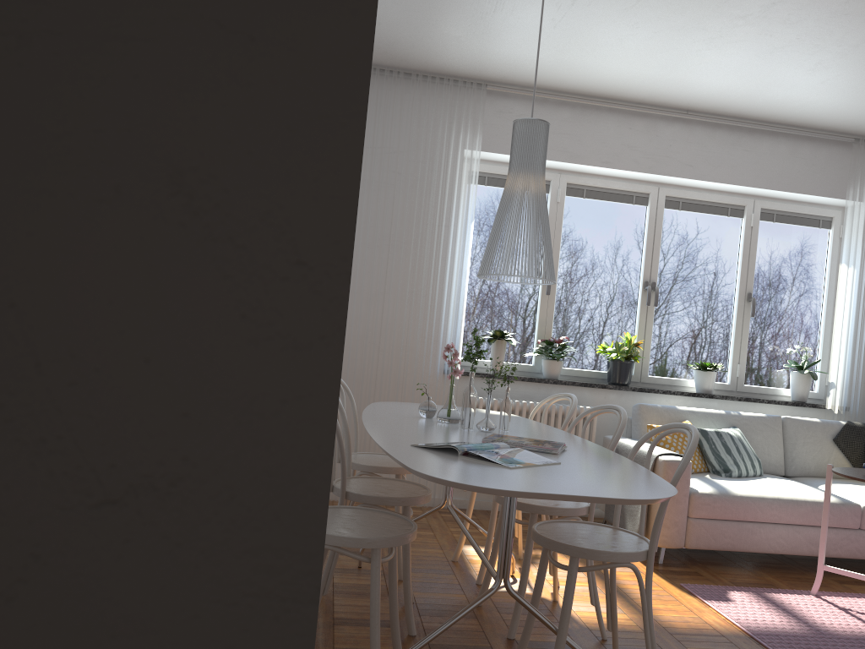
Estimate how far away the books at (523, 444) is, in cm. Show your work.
Endpoints: (483, 439), (565, 449)
Real size ≈ 29.9 cm
Size in pixels = √((565 − 483)² + (449 − 439)²) = 83 px
Focal length ≈ 750 px
Depth = focal length × real size ÷ size in pixels = 750 × 29.9 ÷ 83 = 270.2 cm
